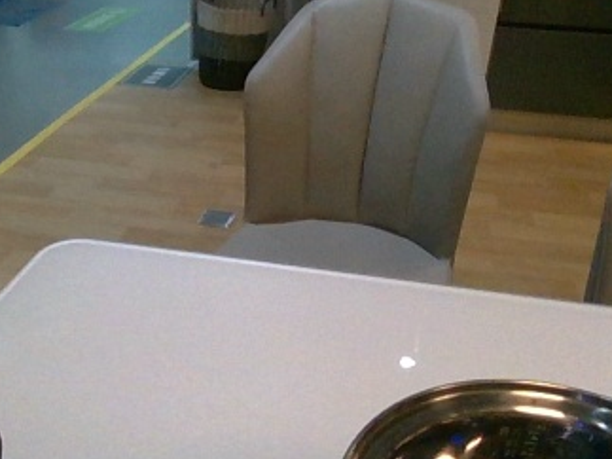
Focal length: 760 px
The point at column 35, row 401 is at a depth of 65 cm.
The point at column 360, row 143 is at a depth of 164 cm.
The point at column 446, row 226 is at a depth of 153 cm.
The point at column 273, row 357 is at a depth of 73 cm.
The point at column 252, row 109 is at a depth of 155 cm.
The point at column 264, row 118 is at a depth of 156 cm.
